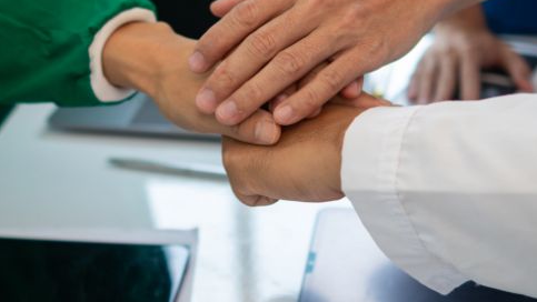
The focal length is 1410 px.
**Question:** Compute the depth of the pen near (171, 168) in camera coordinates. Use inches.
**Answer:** I'd say 44.7 inches.

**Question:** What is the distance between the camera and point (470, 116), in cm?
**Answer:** Somewhere near 89.0 centimeters.

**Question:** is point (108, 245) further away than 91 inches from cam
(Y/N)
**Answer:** N

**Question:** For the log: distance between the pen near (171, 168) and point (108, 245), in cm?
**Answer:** It's about 12.3 centimeters.

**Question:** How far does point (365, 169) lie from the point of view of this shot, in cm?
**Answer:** About 90.0 centimeters.

